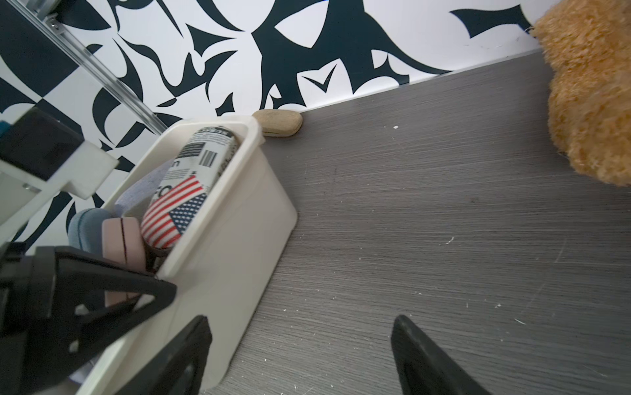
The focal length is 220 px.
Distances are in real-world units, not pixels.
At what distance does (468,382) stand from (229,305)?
275mm

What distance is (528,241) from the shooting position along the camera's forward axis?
0.778ft

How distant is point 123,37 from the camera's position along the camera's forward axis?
55.3 centimetres

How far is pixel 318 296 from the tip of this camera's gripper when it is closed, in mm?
220

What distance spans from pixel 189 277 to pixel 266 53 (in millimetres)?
471

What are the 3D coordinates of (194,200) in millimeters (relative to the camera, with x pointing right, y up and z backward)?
(-121, -1, -243)

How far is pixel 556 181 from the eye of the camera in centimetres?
25.4

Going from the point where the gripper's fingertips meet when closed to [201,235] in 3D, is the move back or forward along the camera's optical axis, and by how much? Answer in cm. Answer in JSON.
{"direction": "forward", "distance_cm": 13.2}

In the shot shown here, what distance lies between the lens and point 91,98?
2.049 feet

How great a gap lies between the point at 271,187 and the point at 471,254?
0.255 m

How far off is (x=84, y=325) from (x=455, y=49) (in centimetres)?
59.8

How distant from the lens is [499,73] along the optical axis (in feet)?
1.203

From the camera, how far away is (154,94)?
0.677 metres

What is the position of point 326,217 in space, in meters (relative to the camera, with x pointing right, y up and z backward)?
(0.036, -0.028, -0.362)

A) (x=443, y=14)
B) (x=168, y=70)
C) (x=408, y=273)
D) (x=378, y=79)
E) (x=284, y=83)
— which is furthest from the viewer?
(x=168, y=70)

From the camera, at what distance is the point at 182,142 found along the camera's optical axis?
0.386 meters

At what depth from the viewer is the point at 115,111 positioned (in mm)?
670

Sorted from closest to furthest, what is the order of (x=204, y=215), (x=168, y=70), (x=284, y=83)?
(x=204, y=215), (x=284, y=83), (x=168, y=70)

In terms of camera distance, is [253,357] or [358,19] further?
[358,19]

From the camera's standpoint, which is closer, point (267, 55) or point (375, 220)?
point (375, 220)

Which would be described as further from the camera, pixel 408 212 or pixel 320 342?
pixel 408 212

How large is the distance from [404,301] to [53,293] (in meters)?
0.296

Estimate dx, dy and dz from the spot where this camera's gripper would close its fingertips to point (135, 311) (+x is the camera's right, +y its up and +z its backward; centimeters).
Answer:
(-12.8, -2.9, -7.3)

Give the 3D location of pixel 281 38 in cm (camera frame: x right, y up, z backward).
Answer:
(-4.8, 31.8, -46.8)

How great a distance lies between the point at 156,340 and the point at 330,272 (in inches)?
8.12

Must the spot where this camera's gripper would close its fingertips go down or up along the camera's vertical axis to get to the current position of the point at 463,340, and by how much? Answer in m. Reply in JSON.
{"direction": "down", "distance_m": 0.080}

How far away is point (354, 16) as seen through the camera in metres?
0.405
